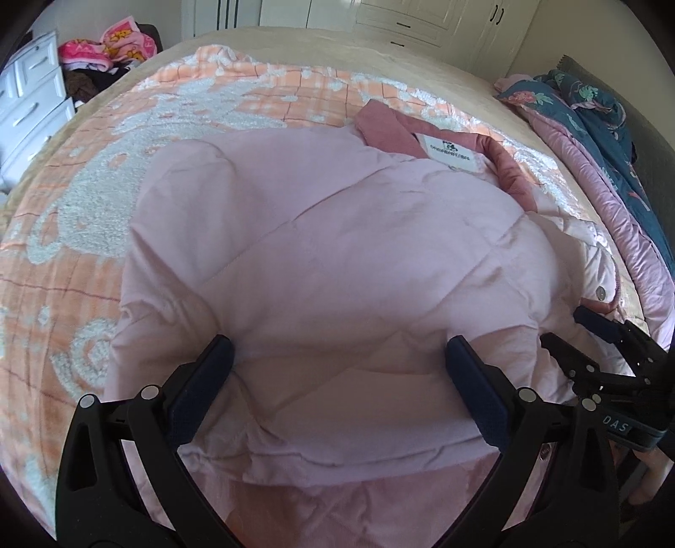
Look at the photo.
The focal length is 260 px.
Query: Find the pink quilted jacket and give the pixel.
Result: 320,253
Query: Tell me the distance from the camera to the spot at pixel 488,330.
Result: approx. 4.2 inches
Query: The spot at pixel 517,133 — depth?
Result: approx. 21.6 inches
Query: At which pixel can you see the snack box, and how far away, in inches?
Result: I don't see a snack box.
